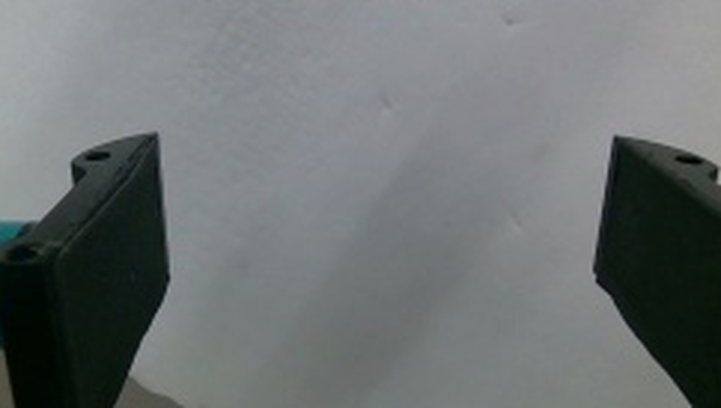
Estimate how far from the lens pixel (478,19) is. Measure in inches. Seen from the camera, pixel (478,19) lies at a depth of 5.9 in.
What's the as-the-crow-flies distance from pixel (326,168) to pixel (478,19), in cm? distance from pixel (326,168) to pixel (478,19) is roughly 5.2 cm
